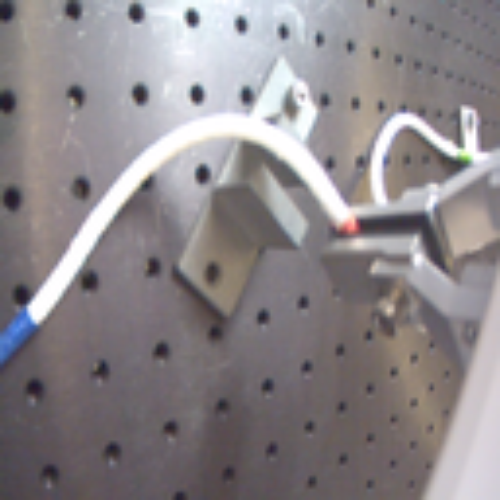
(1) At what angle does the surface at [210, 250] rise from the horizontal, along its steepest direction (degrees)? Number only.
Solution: 2
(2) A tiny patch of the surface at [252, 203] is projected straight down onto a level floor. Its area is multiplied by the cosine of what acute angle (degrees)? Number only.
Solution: 87
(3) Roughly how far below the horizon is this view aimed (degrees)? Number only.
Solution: 54
